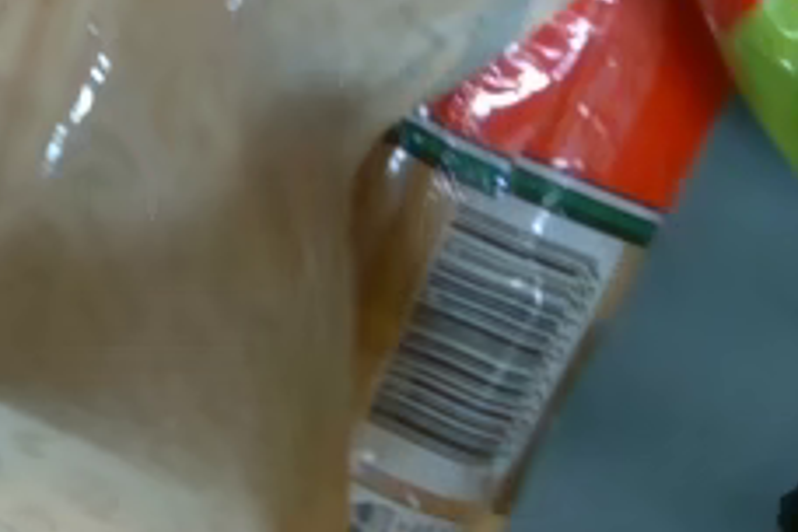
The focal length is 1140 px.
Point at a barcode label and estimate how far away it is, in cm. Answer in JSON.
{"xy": [523, 264], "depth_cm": 16.4}
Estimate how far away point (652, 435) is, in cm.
19.6
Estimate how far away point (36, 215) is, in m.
0.124
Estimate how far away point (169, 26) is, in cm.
12.8
